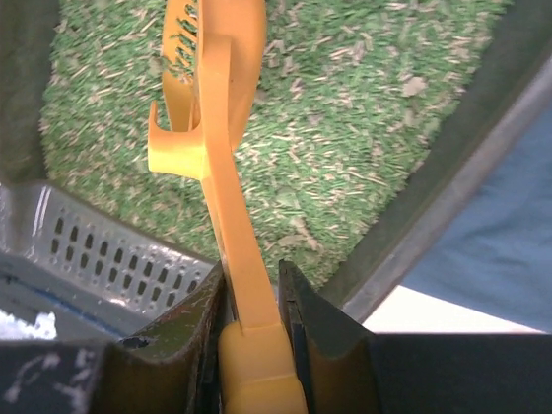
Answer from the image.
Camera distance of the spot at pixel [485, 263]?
0.277 m
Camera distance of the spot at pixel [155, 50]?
0.236 m
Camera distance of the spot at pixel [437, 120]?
0.225 m
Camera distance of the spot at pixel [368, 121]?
0.223 m
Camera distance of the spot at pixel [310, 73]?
0.216 m
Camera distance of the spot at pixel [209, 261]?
0.242 m
